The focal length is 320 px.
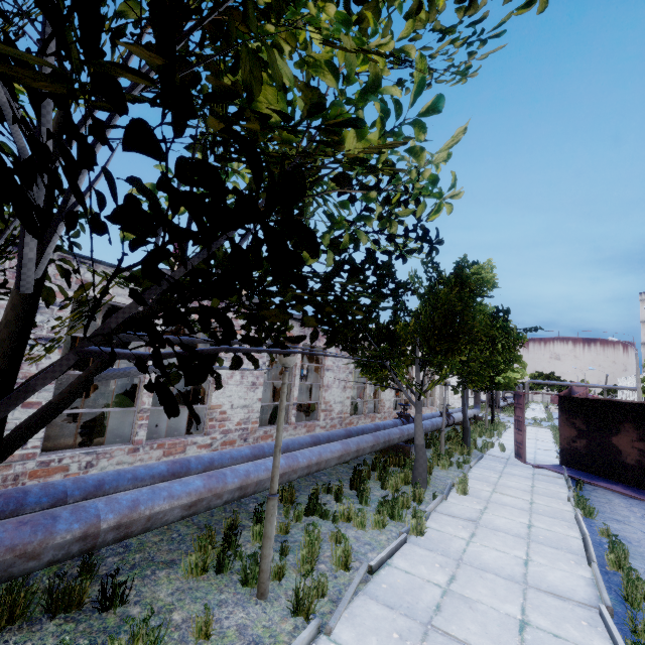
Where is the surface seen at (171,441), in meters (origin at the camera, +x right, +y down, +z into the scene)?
(-3.81, 3.02, 8.16)

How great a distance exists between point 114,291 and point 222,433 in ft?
16.0

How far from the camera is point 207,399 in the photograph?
9.22 m

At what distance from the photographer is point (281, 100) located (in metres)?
1.84

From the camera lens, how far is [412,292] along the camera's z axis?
1106cm

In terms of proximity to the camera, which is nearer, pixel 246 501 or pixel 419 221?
pixel 419 221

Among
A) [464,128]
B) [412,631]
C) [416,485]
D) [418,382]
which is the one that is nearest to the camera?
[464,128]

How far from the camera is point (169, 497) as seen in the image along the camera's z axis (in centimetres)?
464

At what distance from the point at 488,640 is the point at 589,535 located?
4954mm

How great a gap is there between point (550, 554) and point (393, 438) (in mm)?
5587

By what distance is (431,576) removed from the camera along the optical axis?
17.3ft

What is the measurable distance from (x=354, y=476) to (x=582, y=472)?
10.2m

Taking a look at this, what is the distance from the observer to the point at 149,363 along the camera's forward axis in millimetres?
7727

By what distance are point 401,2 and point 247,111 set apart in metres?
1.17

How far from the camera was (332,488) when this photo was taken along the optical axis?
8516 mm

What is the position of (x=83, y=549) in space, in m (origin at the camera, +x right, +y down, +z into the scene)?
(-2.77, 2.63, 3.73)

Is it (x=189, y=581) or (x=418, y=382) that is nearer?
(x=189, y=581)

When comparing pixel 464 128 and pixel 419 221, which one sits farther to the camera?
pixel 419 221

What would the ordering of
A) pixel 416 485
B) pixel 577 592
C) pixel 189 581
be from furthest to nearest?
1. pixel 416 485
2. pixel 577 592
3. pixel 189 581

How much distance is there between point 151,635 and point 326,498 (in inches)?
210

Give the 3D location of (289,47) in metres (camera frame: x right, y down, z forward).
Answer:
(-0.20, -1.67, 1.96)

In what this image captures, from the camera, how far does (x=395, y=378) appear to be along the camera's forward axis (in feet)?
34.3

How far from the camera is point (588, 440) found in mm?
13125
